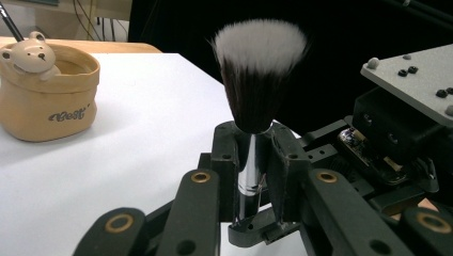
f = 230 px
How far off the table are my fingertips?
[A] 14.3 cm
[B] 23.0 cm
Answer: [A]
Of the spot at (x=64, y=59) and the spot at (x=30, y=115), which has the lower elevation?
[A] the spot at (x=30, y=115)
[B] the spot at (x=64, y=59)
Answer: [A]
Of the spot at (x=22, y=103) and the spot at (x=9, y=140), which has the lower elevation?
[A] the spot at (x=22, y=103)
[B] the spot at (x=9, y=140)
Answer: [B]
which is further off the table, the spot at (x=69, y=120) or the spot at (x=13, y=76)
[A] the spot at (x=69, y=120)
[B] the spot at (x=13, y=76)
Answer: [B]
